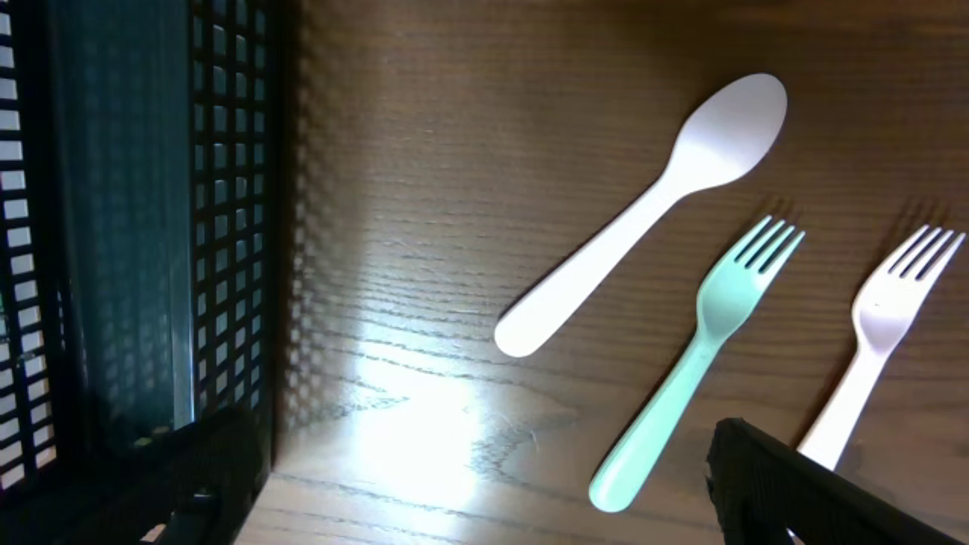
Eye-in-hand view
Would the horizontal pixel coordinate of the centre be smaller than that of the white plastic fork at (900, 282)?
Yes
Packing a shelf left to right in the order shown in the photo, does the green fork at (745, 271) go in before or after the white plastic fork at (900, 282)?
Before
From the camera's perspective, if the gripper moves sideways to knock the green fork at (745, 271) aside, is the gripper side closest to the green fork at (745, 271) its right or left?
Right
